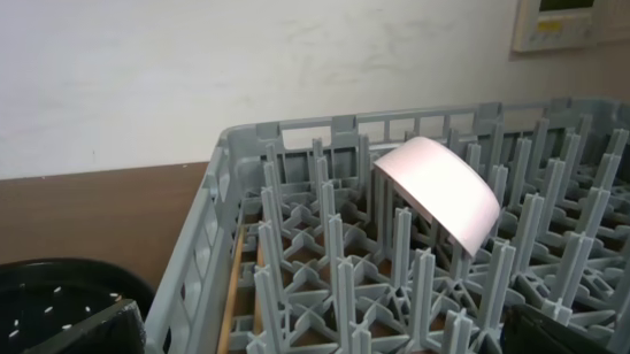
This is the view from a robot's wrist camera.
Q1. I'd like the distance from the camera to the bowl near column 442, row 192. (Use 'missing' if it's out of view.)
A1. 0.292 m

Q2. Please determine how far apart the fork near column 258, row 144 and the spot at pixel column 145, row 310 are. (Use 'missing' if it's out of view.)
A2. missing

